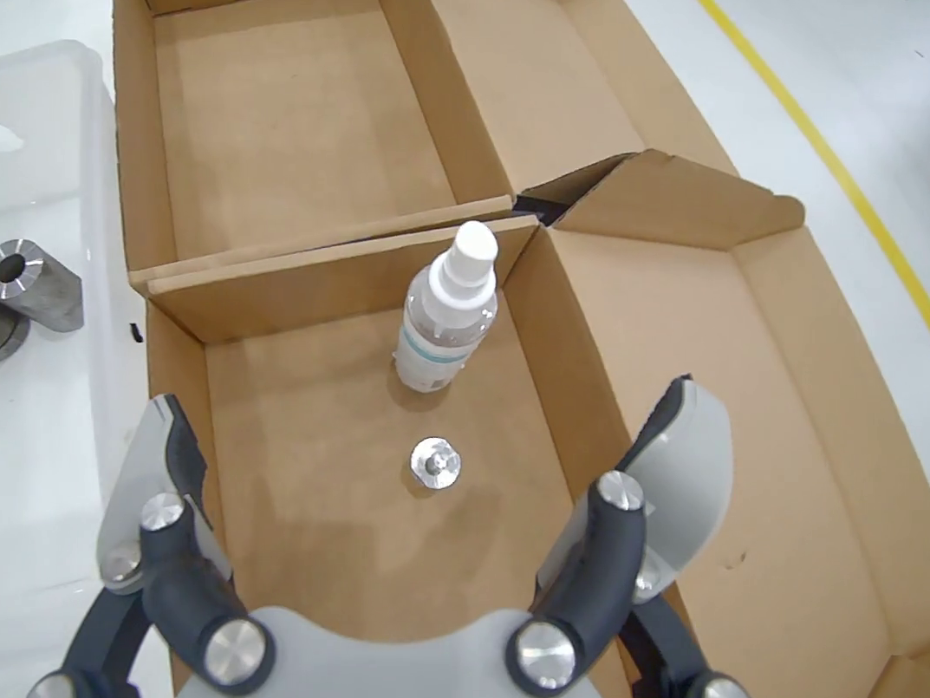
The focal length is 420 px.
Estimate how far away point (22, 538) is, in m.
0.228
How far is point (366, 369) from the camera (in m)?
0.266
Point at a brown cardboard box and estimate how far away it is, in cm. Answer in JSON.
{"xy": [301, 490], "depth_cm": 24.3}
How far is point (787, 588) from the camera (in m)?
0.208
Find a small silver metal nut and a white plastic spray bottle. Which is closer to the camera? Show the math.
Small silver metal nut: pixel (432, 460), depth ~ 24.9 cm
White plastic spray bottle: pixel (447, 318), depth ~ 16.6 cm
Depths: 16.6 < 24.9
Closer to the camera: white plastic spray bottle
